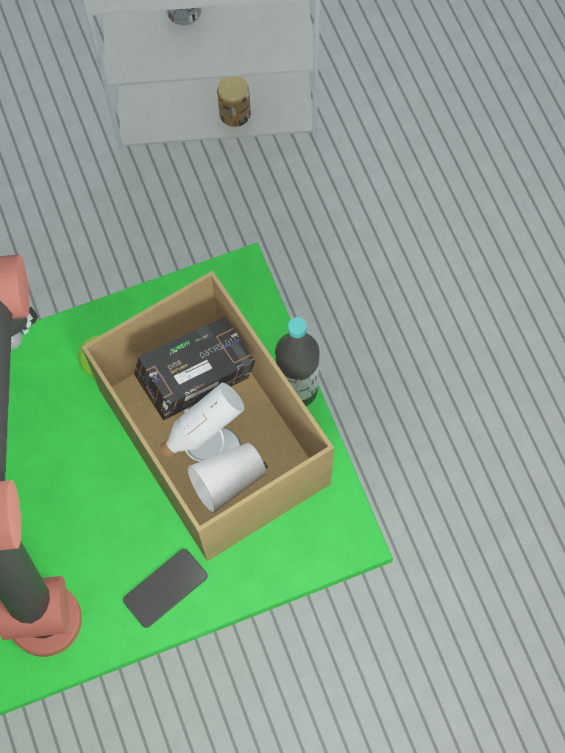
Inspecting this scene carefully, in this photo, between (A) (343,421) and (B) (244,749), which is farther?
(A) (343,421)

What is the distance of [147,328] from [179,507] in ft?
1.072

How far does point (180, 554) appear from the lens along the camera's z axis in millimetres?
2297

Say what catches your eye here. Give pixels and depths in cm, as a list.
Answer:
- box [193,367]: 222.4 cm

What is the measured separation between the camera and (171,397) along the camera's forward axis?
2.190m

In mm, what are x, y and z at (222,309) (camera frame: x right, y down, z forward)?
(-107, -119, 2334)

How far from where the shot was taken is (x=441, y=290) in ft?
11.020

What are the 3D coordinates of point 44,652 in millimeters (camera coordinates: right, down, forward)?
(-403, 467, 2215)

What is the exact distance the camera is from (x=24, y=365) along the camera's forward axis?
2434 mm

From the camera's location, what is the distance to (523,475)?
3184 millimetres

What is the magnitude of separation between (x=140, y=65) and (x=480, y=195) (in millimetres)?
944

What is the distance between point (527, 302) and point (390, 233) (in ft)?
1.302

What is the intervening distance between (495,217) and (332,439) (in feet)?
4.162

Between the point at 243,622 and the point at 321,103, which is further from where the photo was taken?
the point at 321,103

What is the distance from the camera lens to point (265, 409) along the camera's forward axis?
239.6cm

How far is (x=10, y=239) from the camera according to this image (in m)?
3.423

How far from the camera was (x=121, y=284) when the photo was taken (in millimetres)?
3374

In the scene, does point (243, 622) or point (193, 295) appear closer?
point (193, 295)
